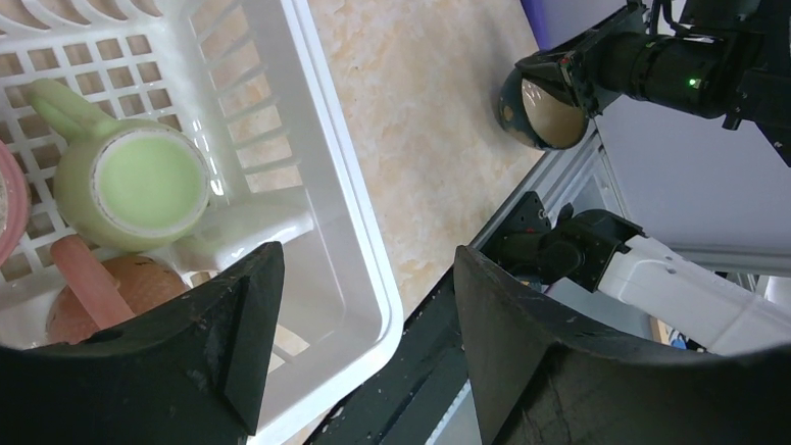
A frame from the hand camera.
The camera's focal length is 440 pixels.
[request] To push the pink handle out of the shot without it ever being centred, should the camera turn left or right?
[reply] right
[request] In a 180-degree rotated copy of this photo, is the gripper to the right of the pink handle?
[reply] no
